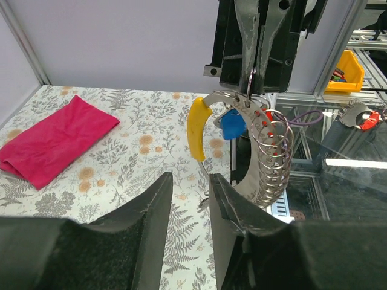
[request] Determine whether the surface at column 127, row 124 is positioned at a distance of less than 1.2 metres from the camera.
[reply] Yep.
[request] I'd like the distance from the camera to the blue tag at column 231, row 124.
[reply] ~0.150 metres.
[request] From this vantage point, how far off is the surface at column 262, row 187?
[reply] ~0.156 metres.
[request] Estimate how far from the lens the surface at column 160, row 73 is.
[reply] ~0.852 metres.
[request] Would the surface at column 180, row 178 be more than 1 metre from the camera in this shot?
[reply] Nope.
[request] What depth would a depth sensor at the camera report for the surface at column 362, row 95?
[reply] ~0.829 metres.
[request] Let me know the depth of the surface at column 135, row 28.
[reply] ~0.744 metres.
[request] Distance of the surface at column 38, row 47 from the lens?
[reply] ~0.822 metres.
